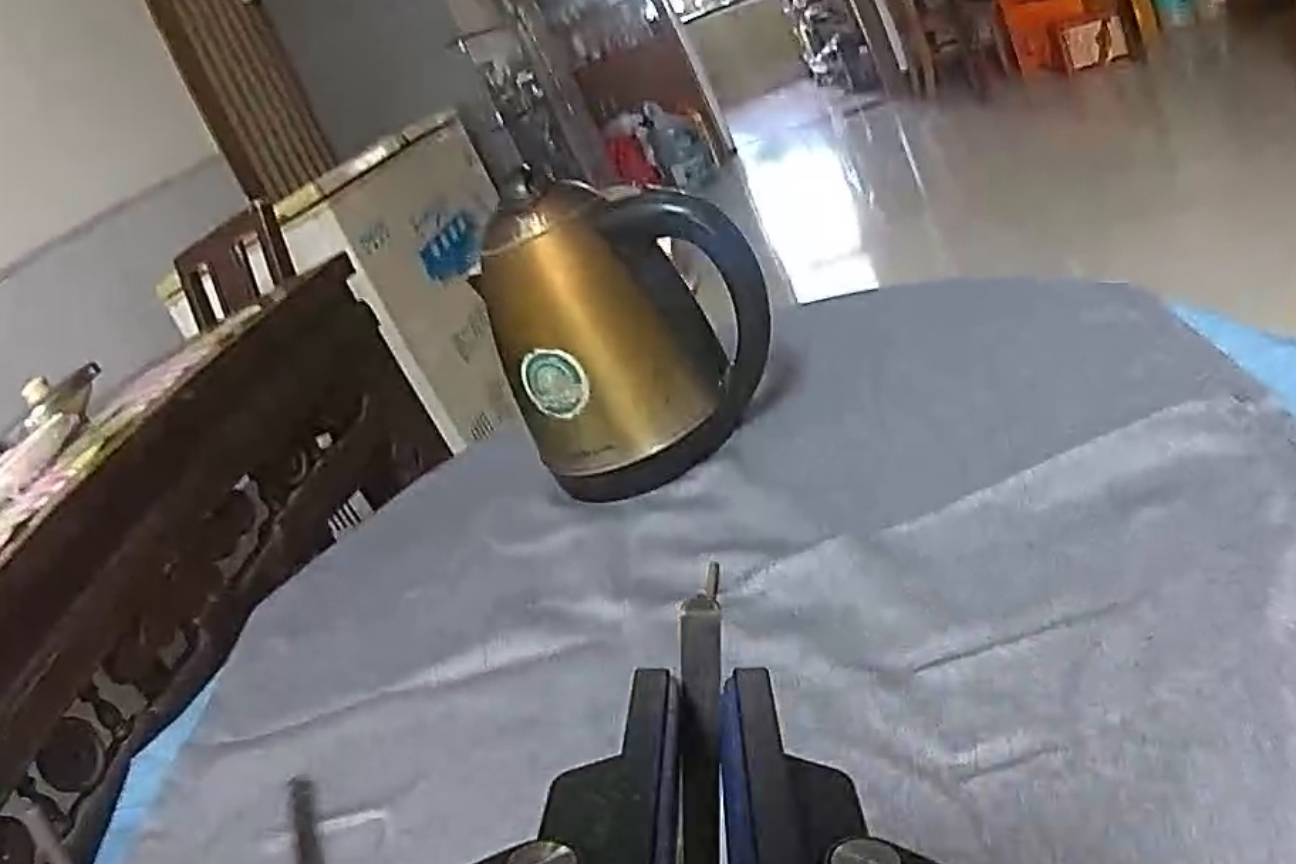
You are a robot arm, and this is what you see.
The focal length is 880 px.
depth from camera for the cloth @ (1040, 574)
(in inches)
15.6
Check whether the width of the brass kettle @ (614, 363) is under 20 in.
Yes
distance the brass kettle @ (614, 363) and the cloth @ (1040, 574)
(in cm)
31.2
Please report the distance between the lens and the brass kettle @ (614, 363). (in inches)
22.9
